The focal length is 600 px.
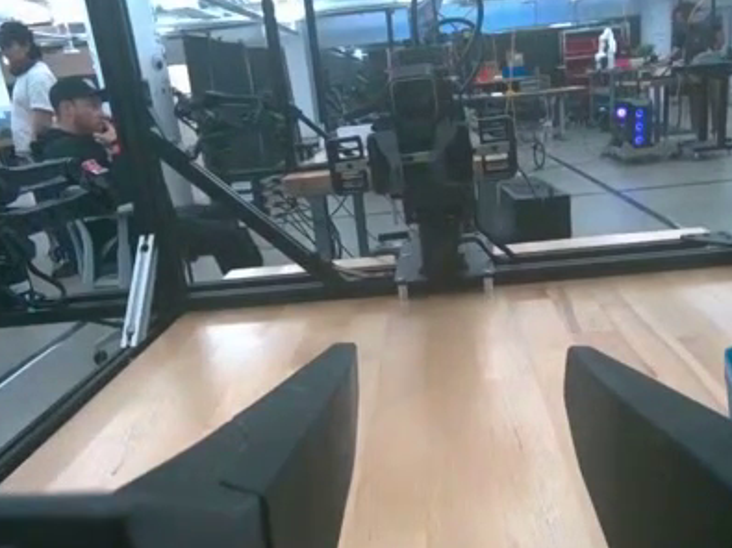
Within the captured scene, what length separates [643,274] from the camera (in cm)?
72.5

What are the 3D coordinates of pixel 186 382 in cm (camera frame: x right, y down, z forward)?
(-17.6, 10.8, 60.6)

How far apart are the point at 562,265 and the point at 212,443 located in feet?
2.400

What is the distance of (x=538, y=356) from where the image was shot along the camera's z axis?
55.4 centimetres

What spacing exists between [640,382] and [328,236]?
2084mm

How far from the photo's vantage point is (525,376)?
0.518 meters

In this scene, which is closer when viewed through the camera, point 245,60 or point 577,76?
point 245,60

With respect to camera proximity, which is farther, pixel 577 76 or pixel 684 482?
pixel 577 76

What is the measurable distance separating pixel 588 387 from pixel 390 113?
1.760 ft

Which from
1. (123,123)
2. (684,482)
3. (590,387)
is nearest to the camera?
(684,482)

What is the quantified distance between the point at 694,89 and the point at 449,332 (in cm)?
513.3

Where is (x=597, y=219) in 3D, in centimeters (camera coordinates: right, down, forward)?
(146.1, -34.4, 364.9)

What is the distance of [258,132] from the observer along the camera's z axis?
224.8 cm

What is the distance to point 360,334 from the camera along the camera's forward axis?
66.5 centimetres

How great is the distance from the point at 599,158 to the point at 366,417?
489.0 centimetres

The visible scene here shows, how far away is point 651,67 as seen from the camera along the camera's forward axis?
470.9cm

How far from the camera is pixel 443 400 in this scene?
1.641 ft

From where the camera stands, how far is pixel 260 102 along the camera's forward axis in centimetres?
225.5

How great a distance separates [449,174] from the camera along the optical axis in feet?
1.851

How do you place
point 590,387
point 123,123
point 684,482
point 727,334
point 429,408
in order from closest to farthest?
point 684,482 → point 590,387 → point 429,408 → point 727,334 → point 123,123

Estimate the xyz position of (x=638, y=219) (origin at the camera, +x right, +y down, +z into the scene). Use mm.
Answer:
(1678, -336, 3542)

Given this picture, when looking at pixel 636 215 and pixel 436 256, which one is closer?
pixel 436 256

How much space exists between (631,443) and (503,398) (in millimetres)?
428
